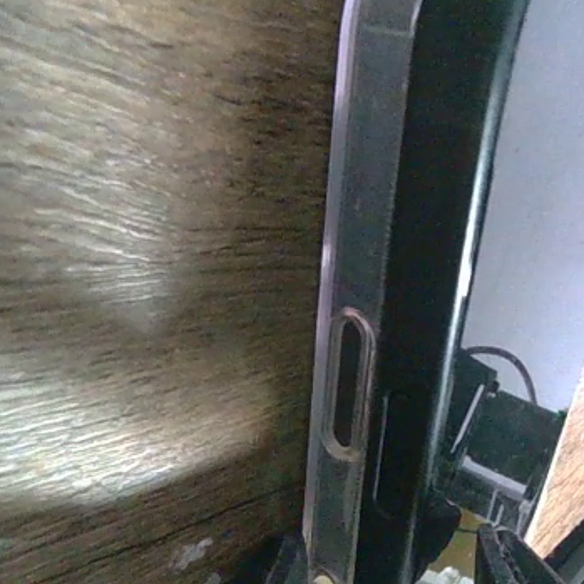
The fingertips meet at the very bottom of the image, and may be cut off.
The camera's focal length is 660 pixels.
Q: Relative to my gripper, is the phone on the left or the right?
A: Right, I think.
